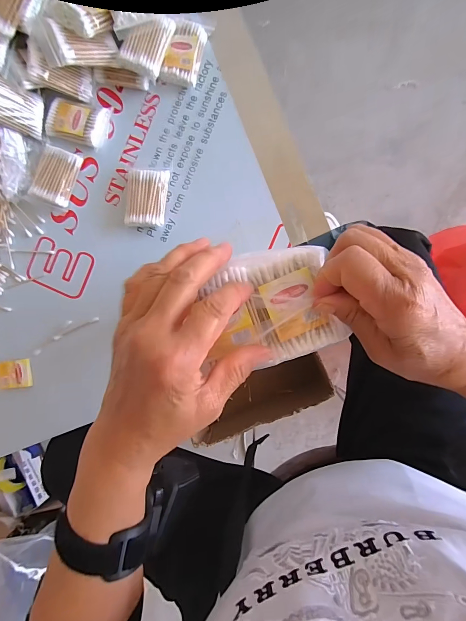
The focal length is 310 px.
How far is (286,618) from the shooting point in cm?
16.2

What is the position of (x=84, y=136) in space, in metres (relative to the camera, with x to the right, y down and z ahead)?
(-0.203, -0.239, 0.429)

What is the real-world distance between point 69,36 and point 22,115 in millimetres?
117

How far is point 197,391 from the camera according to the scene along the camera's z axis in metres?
0.194

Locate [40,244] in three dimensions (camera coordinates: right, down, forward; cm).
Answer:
(-28.0, -9.6, 45.7)

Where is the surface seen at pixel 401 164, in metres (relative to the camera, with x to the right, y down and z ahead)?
(0.455, -0.395, 0.845)

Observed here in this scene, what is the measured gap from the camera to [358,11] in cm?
84.3

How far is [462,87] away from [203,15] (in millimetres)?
770

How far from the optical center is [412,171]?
2.762 feet

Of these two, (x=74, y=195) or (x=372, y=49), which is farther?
(x=372, y=49)

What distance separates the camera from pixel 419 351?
18.2 cm

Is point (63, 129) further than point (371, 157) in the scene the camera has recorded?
No

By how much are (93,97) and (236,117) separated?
204 millimetres

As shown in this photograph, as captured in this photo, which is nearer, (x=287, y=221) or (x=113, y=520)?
(x=113, y=520)

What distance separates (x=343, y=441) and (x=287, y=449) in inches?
19.43

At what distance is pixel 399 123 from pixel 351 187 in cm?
21.8

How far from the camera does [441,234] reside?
26.55 inches

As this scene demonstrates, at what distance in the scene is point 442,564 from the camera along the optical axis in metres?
0.158

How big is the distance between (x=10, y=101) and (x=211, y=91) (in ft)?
0.860

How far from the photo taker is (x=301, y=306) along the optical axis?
226mm

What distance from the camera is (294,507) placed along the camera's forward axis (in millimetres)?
311

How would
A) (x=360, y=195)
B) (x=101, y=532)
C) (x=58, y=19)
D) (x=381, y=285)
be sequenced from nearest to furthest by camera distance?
1. (x=381, y=285)
2. (x=101, y=532)
3. (x=58, y=19)
4. (x=360, y=195)

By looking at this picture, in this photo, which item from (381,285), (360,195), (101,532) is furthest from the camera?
(360,195)
